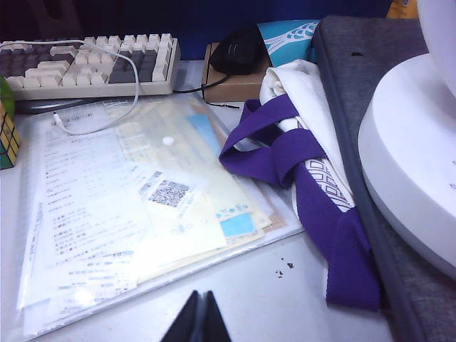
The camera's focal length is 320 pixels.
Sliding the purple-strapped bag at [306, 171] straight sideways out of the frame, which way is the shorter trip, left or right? right
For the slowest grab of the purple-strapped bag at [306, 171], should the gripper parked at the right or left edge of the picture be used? left
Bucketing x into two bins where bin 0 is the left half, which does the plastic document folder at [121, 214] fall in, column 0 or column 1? column 0
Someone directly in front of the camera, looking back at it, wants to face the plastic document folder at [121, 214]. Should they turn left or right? right
